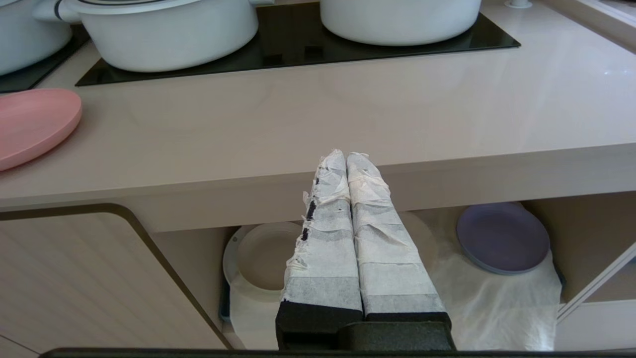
Q: Does the spot at pixel (269, 265) lie beyond 60 cm of the camera?
A. No
B. Yes
A: B
Q: depth from camera for the spot at pixel (341, 33)
A. 41 cm
B. 60 cm
A: B
Q: The spot at pixel (548, 18) is how far from the camera?
A. 65 cm
B. 125 cm
A: A
Q: Now find how far the spot at pixel (341, 33) is from the spot at pixel (269, 265).
A. 84 cm
B. 52 cm
A: B
Q: Tell me the distance from the viewpoint to the spot at pixel (36, 279).
A. 49 cm
B. 27 cm
A: A
